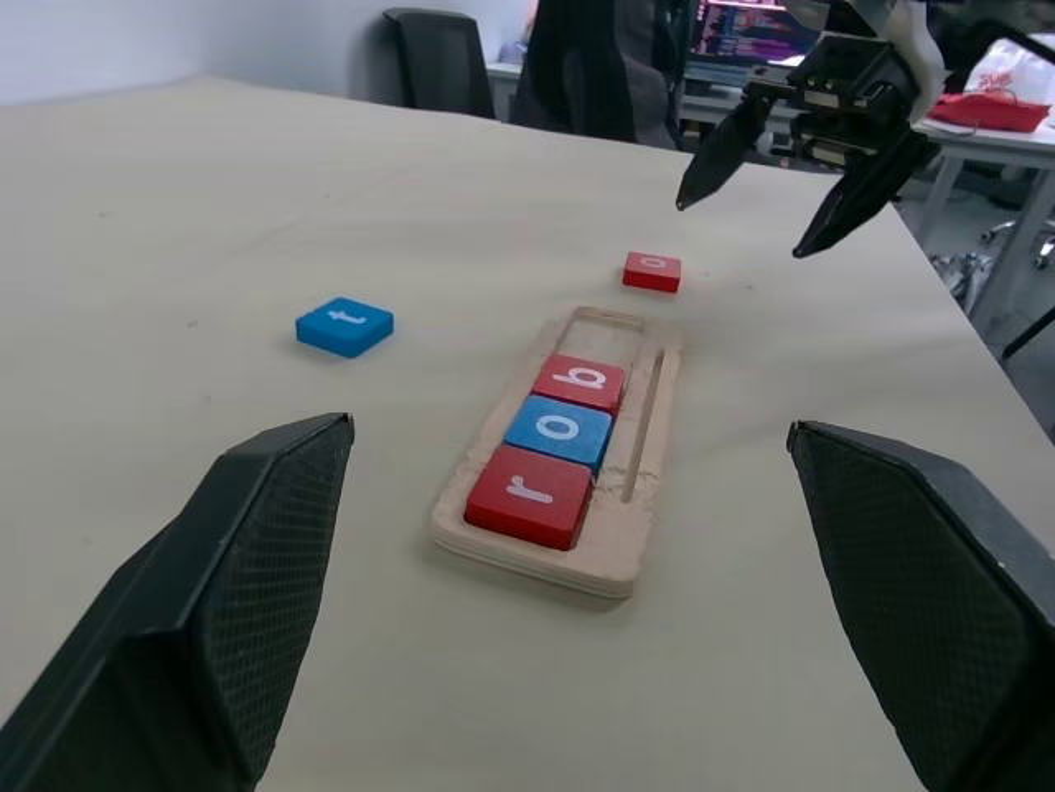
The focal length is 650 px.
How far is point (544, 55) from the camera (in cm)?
95.5
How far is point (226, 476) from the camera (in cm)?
7.1
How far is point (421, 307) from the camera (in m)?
0.339
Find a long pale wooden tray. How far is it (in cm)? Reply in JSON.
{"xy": [602, 565], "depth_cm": 19.1}
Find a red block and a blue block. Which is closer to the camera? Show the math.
Red block: pixel (529, 495), depth ≈ 20.2 cm
Blue block: pixel (346, 329), depth ≈ 29.2 cm
Compare the depths: 20.2 < 29.2
Closer to the camera: red block
